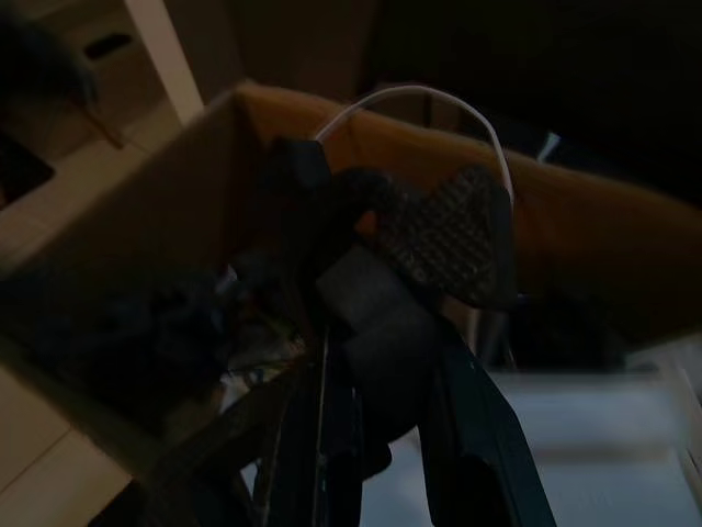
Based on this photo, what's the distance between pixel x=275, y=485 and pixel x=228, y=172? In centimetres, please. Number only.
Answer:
39.2
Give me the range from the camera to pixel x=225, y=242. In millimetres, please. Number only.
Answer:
449
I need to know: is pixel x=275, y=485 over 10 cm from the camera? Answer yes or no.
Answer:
No.
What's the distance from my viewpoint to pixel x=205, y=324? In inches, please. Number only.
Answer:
13.7
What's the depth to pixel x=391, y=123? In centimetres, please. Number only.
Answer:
35.1
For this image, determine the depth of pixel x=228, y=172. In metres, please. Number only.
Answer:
0.423
